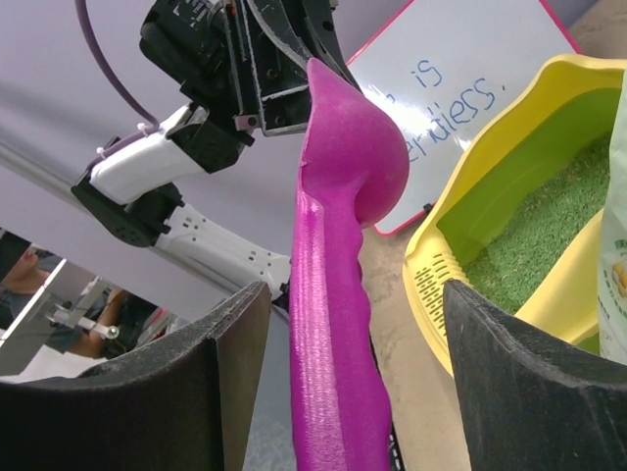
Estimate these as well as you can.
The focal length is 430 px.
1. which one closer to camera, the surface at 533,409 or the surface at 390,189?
the surface at 533,409
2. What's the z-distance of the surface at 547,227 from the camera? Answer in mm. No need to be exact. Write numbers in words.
five hundred twelve millimetres
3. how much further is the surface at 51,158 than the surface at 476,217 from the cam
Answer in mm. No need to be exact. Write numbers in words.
three hundred nine millimetres
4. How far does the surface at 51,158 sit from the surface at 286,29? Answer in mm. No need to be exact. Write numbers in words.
seven hundred eighty-six millimetres
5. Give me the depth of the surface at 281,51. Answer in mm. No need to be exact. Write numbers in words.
two hundred seventy-four millimetres
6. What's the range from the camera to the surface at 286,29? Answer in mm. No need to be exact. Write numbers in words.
two hundred fifty-eight millimetres
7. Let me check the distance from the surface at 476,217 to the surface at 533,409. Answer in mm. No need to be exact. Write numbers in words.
five hundred thirty-six millimetres
